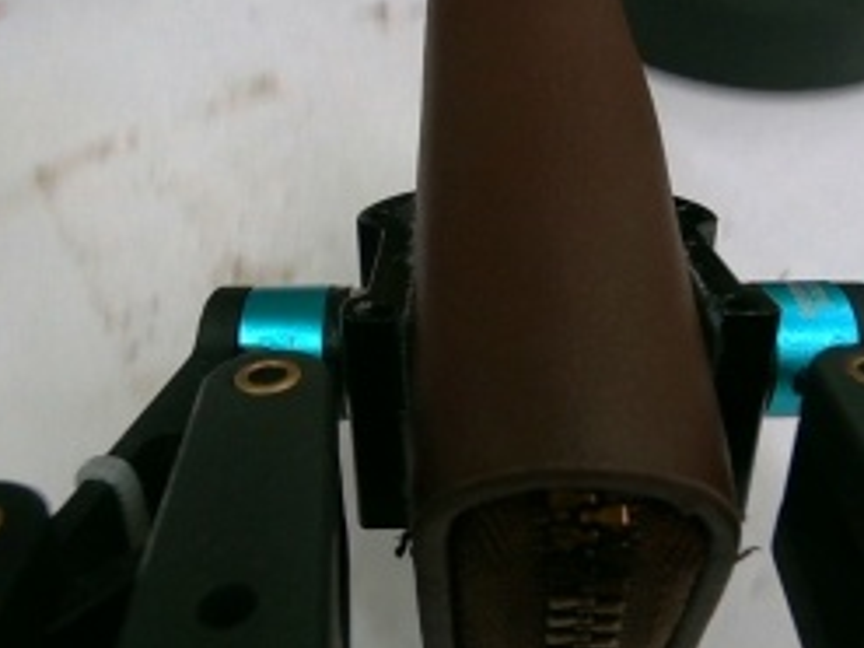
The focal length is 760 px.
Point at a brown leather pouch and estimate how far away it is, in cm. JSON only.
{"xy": [575, 495], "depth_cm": 6.8}
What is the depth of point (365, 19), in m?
0.26
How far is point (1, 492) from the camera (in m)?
0.06
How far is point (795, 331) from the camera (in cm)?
8.8
